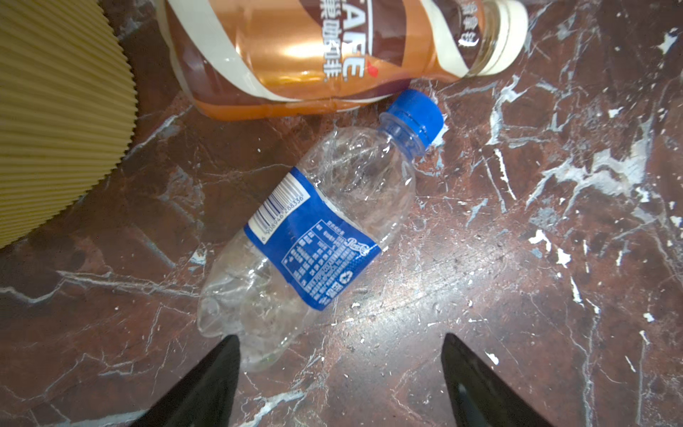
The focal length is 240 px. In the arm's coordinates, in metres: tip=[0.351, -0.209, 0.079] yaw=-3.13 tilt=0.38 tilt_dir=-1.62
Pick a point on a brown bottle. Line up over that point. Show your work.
Brown bottle: pixel (266, 58)
Spot straight below the gripper: (335, 282)
Offset right in the picture ≈ -0.027 m
Offset up in the picture ≈ 0.106 m
Picture right, in the arm's axes = (cos(yaw), sin(yaw)) = (cos(-3.13), sin(-3.13)) = (-1.000, -0.012)
Picture up, in the arm's axes = (-sin(yaw), cos(yaw)) = (0.012, -1.000)
Move = offset right × picture right + offset up × picture up = -0.027 × (-1.000, -0.012) + 0.106 × (0.012, -1.000) = (0.028, -0.106) m
New position = tip + move = (0.351, -0.209) + (0.028, -0.106) = (0.379, -0.315) m
Length of the move = √(0.028² + (-0.106)²) = 0.110 m
Lined up before moving (within 0.02 m)? 0.110 ≥ 0.02, so no
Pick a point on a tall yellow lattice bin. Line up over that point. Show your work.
Tall yellow lattice bin: pixel (67, 88)
Spot straight below the gripper: (335, 282)
Offset right in the picture ≈ -0.118 m
Offset up in the picture ≈ 0.100 m
Picture right, in the arm's axes = (cos(yaw), sin(yaw)) = (cos(-3.13), sin(-3.13)) = (-1.000, -0.012)
Picture up, in the arm's axes = (-sin(yaw), cos(yaw)) = (0.012, -1.000)
Move = offset right × picture right + offset up × picture up = -0.118 × (-1.000, -0.012) + 0.100 × (0.012, -1.000) = (0.119, -0.099) m
New position = tip + move = (0.351, -0.209) + (0.119, -0.099) = (0.470, -0.308) m
Length of the move = √(0.119² + (-0.099)²) = 0.155 m
Lined up before moving (within 0.02 m)? 0.155 ≥ 0.02, so no
